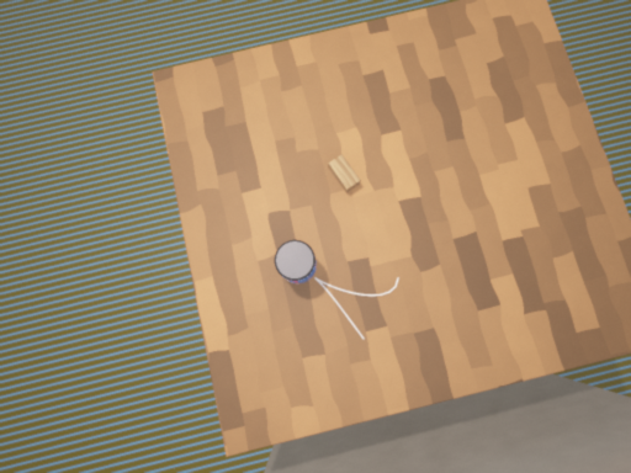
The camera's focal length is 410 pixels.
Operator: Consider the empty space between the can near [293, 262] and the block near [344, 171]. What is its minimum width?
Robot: 14.5 centimeters.
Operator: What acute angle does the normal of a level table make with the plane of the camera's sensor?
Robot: 80°.
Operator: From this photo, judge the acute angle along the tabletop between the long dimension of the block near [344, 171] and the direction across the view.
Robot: 56°.
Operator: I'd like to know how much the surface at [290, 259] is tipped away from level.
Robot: 0°.
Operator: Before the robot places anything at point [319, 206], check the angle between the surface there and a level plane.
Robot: 0°.
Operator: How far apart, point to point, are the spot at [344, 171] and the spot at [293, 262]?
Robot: 23.0 centimeters.
